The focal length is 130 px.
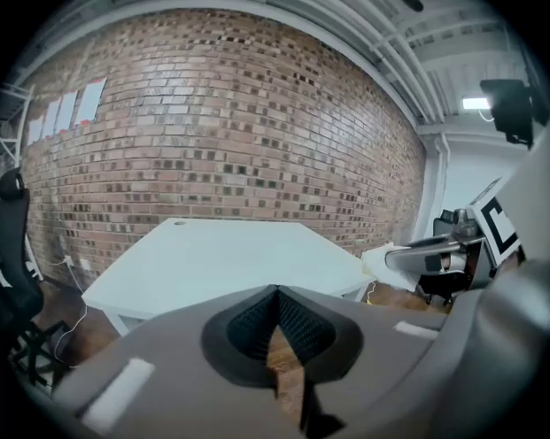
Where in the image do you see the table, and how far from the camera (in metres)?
(231, 259), 0.363 metres

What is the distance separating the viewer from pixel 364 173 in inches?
40.98

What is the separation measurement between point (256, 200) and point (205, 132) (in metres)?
0.471

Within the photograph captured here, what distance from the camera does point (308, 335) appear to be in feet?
0.215

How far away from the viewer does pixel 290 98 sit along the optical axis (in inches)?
26.33

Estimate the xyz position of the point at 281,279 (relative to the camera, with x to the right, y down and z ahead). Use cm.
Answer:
(1.5, 14.8, 31.3)

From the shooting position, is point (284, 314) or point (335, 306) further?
point (284, 314)

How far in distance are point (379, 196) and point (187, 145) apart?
1700 millimetres

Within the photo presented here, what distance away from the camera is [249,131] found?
654 mm

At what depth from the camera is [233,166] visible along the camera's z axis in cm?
68.1

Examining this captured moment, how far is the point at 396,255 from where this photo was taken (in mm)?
140

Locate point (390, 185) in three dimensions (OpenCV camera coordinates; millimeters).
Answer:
(1346, -400, 1252)

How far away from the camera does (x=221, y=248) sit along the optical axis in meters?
0.417

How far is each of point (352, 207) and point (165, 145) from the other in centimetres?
139.5

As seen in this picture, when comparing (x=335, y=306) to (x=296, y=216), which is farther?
(x=296, y=216)

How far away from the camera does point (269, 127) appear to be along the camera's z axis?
685 mm

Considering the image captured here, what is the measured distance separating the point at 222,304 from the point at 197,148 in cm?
76.6

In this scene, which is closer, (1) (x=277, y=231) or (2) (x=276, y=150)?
(1) (x=277, y=231)
